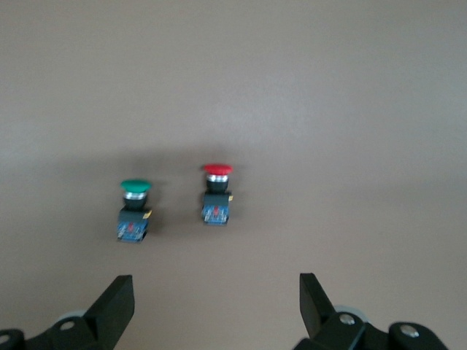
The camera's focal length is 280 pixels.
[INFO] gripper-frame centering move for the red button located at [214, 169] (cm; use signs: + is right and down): [-1.4, -4.4]
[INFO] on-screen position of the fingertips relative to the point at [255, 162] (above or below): below
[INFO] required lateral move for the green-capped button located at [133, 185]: left
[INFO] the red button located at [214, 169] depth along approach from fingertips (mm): 212
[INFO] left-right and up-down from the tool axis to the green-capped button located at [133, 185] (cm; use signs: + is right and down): [-11.8, -2.4]
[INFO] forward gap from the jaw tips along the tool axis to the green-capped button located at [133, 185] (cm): 20.6
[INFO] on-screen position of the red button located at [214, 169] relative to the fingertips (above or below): above
